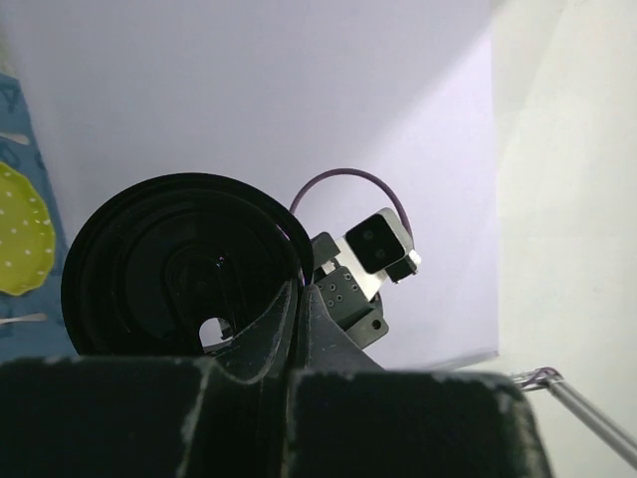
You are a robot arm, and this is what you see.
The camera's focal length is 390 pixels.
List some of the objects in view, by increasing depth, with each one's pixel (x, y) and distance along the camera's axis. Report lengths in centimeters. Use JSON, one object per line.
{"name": "yellow polka dot plate", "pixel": [27, 232], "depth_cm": 61.5}
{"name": "blue placemat", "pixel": [48, 338], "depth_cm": 61.6}

